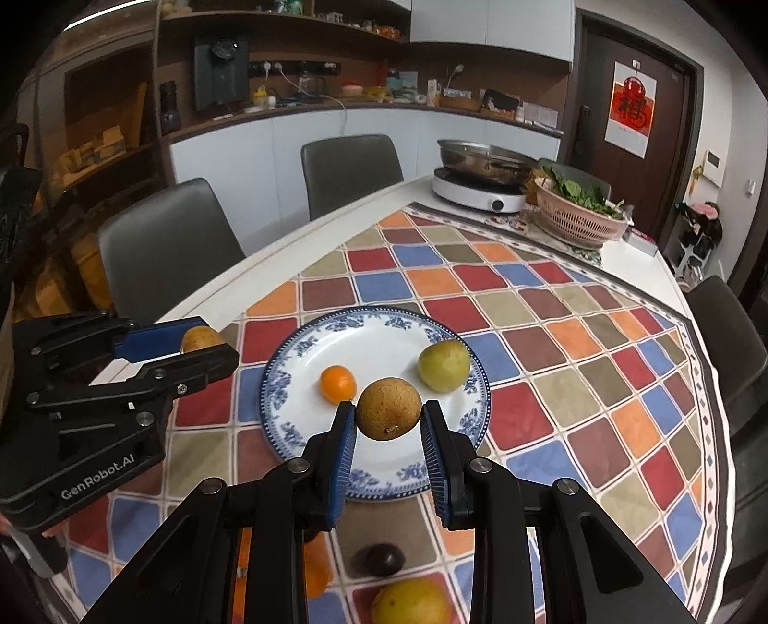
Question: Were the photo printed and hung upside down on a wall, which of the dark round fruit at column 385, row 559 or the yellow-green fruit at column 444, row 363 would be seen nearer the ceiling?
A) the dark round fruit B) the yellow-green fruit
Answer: A

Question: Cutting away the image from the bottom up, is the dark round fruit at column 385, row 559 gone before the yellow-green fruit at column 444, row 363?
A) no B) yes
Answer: B

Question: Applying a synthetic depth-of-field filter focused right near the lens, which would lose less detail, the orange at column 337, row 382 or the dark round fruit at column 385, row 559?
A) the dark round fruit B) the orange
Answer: A

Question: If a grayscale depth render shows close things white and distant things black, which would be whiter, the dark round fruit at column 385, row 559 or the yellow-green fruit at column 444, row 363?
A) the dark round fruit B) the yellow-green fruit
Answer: A

